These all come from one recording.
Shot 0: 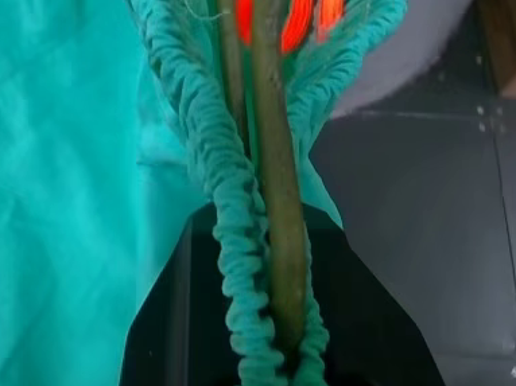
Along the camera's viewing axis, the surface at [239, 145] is 7.1 centimetres out.
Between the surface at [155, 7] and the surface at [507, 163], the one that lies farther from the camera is the surface at [507, 163].
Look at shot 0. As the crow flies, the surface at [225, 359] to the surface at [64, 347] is 12.8 centimetres.
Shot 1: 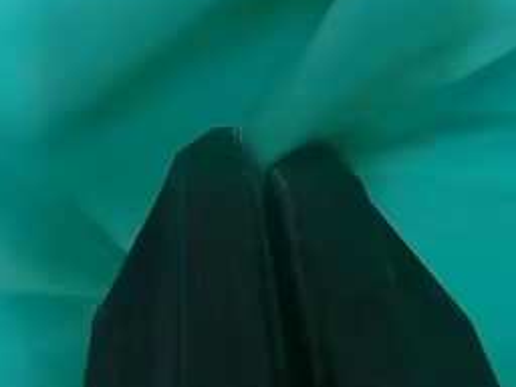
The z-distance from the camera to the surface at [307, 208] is 7.5 centimetres.
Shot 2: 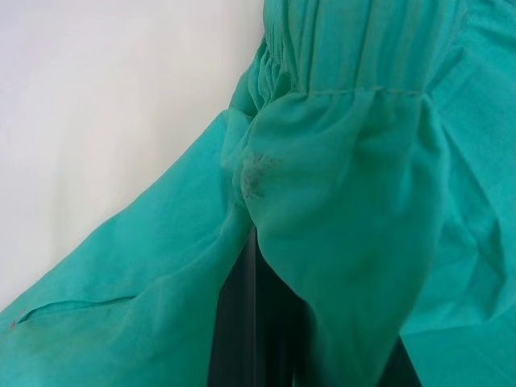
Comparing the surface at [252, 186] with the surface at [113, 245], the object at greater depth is the surface at [113, 245].
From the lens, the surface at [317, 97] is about 6.9 centimetres away.
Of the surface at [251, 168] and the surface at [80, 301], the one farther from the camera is the surface at [80, 301].
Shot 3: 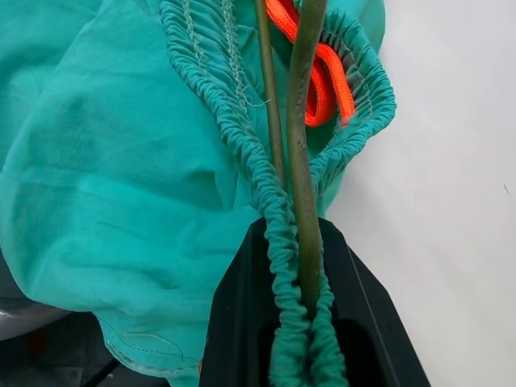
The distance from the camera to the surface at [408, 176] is 19.2 centimetres.
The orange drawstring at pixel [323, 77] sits 10.2 centimetres from the camera.
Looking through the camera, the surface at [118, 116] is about 11.3 centimetres away.
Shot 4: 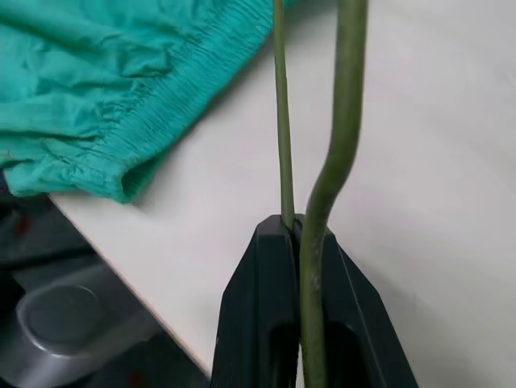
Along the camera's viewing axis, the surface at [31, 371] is 26.6 centimetres out.
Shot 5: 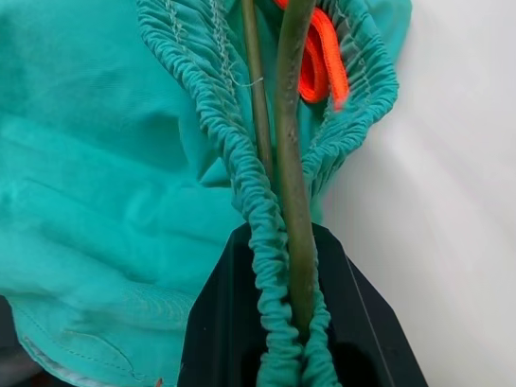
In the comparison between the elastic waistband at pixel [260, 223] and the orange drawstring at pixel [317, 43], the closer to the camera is the elastic waistband.
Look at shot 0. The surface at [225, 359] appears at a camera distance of 6.0 centimetres.
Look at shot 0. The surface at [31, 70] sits 18.9 centimetres from the camera.
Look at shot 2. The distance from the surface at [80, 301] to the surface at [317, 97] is 11.8 centimetres.
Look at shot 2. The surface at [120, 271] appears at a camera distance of 12.5 centimetres.
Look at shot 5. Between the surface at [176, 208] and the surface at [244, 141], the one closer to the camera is the surface at [244, 141].
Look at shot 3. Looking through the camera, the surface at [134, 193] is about 11.5 centimetres away.
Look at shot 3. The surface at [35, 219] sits 11.3 centimetres from the camera.
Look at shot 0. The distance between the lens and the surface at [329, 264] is 7.1 centimetres.
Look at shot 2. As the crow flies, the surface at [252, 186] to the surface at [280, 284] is 2.1 centimetres.
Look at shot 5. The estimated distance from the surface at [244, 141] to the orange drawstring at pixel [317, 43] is 5.1 centimetres.
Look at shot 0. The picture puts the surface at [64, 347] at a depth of 16.9 centimetres.
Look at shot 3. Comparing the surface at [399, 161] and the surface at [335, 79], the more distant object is the surface at [399, 161].
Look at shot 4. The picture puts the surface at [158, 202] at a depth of 16.5 centimetres.
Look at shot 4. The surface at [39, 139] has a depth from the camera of 16.4 centimetres.
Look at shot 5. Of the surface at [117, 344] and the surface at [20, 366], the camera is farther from the surface at [20, 366].
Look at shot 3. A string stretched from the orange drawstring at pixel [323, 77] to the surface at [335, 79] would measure 0.5 centimetres.
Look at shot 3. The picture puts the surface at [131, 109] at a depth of 11.4 centimetres.
